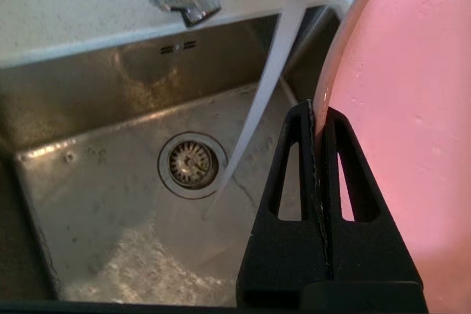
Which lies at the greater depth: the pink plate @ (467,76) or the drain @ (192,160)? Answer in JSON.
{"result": "drain"}
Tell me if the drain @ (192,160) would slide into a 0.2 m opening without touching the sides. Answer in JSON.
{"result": true}
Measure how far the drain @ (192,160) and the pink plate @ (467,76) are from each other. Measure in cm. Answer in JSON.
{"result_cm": 48.6}
